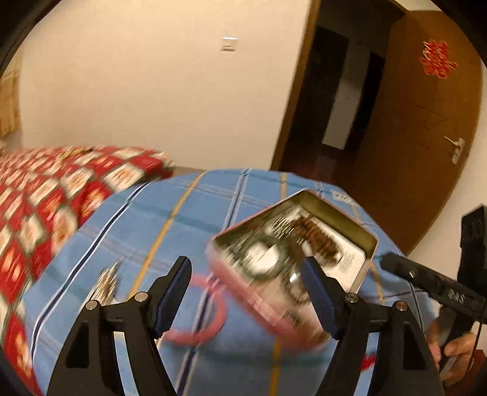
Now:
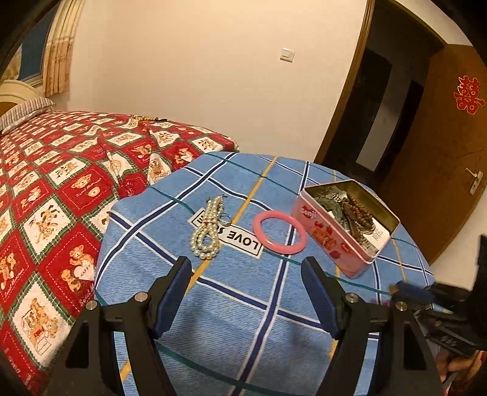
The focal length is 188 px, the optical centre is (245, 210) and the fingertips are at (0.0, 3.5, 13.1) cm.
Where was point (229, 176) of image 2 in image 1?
[127, 229]
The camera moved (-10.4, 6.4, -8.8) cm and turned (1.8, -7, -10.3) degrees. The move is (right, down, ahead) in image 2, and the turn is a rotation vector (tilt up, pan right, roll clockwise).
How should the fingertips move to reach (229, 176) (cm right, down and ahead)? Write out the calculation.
Match in image 1: (127, 229)
Lens distortion: too large to triangulate
Depth by eye ≈ 31.8 cm
Right of the camera = (x - centre x) · depth / focal length = (229 - 245) · 31.8 / 188 = -2.7 cm
Down from the camera = (y - centre y) · depth / focal length = (176 - 210) · 31.8 / 188 = -5.8 cm
Offset = (right, down, depth) - fingertips = (-2.7, -5.8, 31.8) - (0.0, 3.5, 13.1) = (-2.7, -9.3, 18.7) cm
Would closing now pinch that exact spot? no
